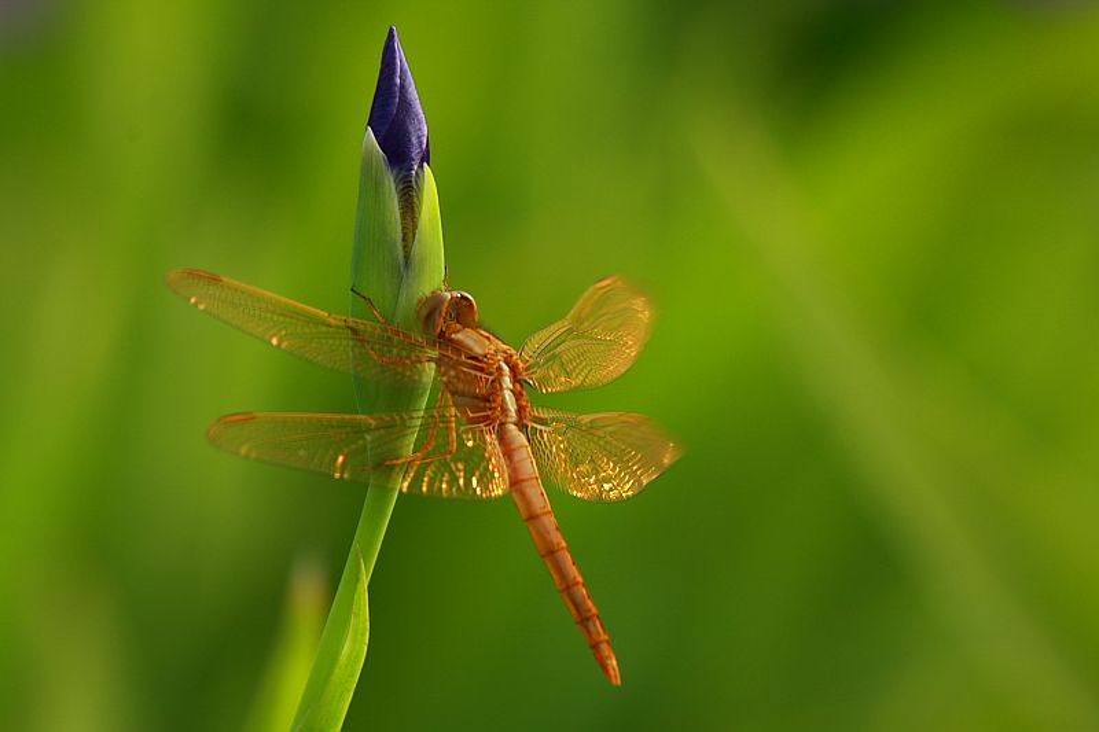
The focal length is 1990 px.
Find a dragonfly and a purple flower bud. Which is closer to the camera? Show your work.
Dragonfly: at (460, 409), depth: about 21.2 cm
Purple flower bud: at (399, 113), depth: about 18.8 cm
Depths: 18.8 < 21.2
Closer to the camera: purple flower bud
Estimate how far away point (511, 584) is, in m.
0.272
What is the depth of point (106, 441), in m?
0.270
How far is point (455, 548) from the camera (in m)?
0.274
